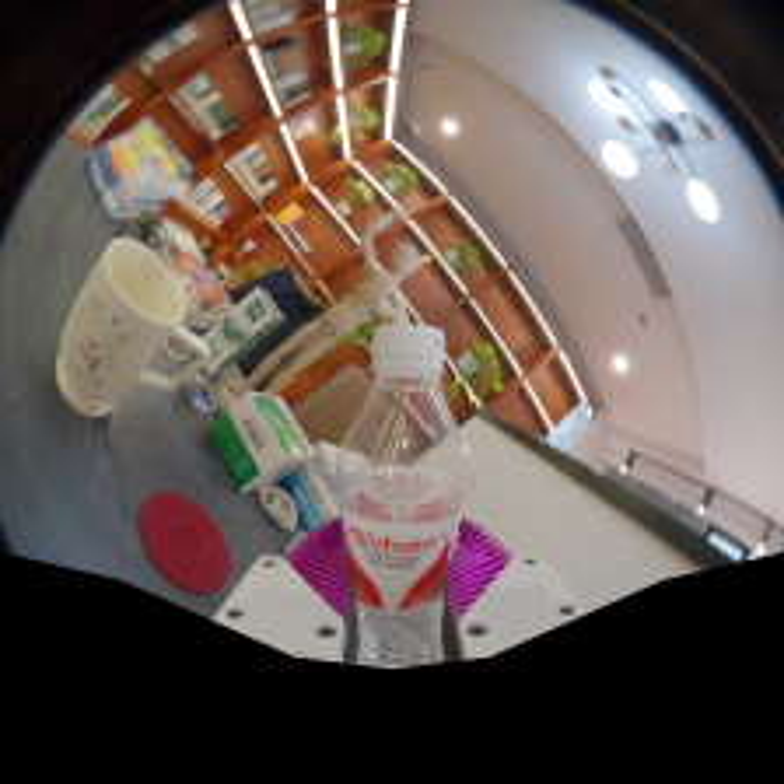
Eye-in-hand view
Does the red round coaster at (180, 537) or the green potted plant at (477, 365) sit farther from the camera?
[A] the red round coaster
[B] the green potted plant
[B]
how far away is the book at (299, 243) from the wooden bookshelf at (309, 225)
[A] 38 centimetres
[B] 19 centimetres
[B]
